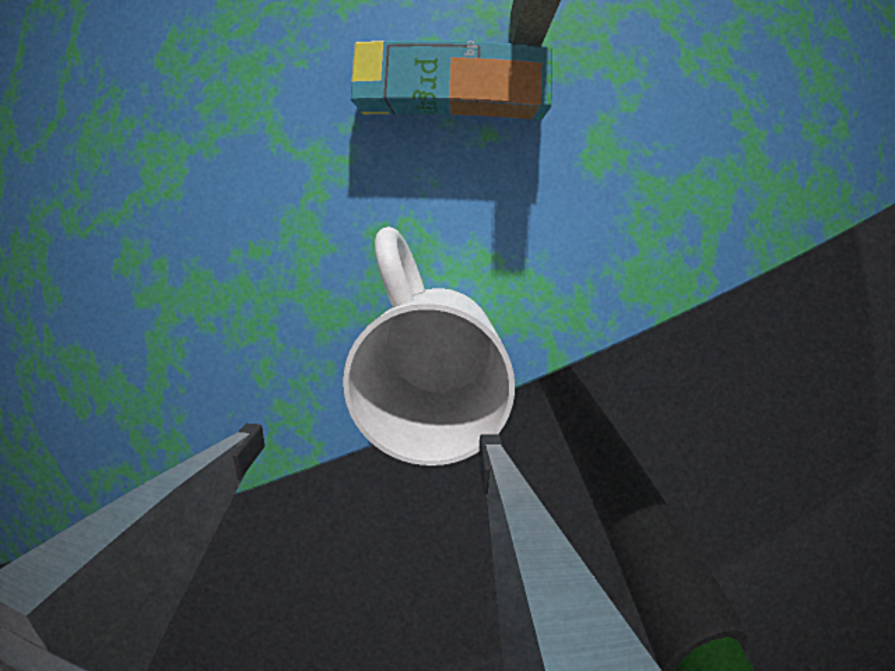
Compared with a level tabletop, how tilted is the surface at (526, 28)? Around 90°
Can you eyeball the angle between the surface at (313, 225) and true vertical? Around 90°
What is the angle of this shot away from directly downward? Around 14°
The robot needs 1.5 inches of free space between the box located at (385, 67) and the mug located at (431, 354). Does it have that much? Yes
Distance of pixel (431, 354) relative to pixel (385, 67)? Around 6.2 inches
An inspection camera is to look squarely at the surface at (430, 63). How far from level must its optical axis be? Around 90°
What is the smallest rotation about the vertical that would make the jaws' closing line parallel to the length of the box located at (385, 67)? Around 1°
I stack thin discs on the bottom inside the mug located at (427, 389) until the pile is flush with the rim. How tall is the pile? Around 3.0 inches
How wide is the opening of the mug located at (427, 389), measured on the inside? Around 2.6 inches
